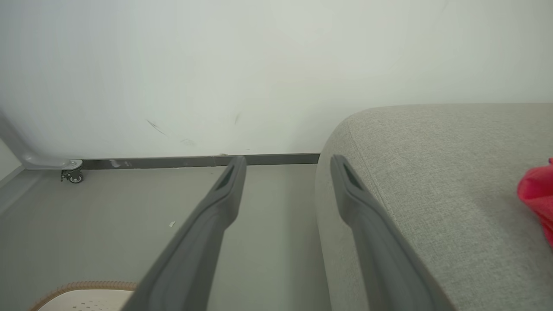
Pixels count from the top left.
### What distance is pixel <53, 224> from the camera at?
About 0.581 metres

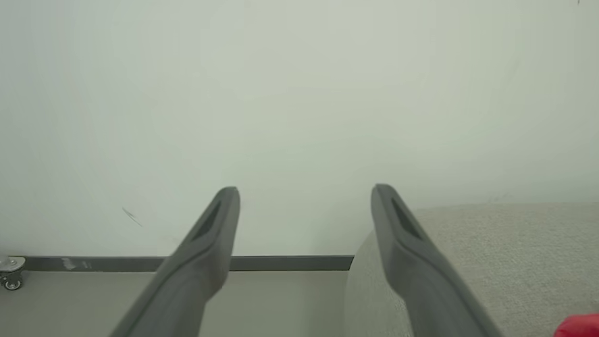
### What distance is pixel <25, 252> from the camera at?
About 0.785 metres

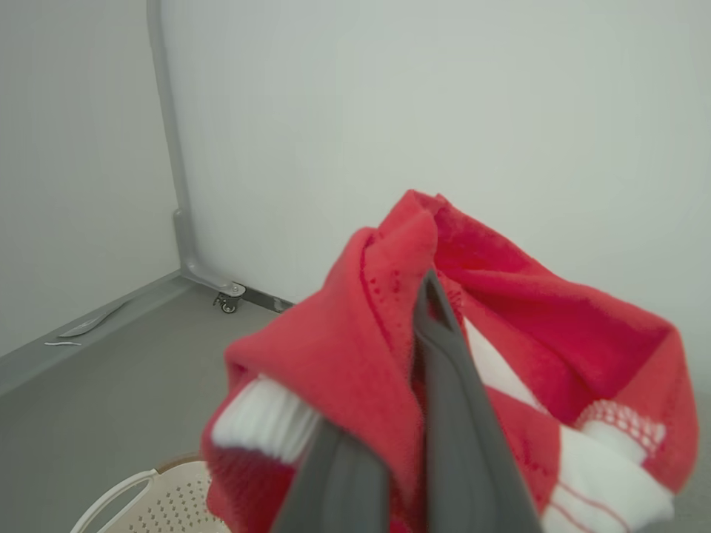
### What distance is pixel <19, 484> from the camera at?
About 0.606 metres

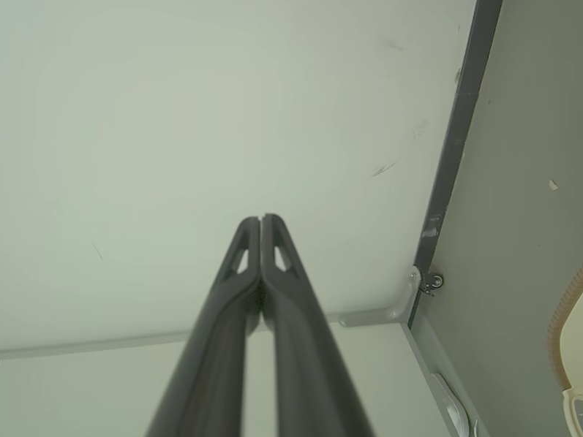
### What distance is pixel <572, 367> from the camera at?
About 0.435 metres

